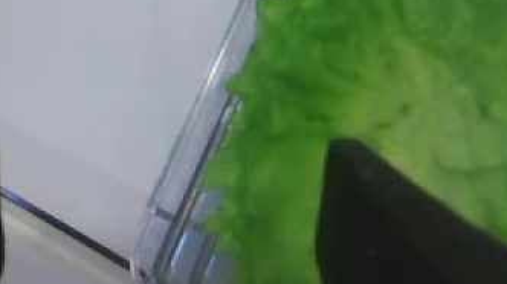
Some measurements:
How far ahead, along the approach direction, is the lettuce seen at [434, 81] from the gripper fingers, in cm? 8.9 cm
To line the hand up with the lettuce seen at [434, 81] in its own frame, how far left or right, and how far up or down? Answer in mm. right by 78 mm and down by 21 mm
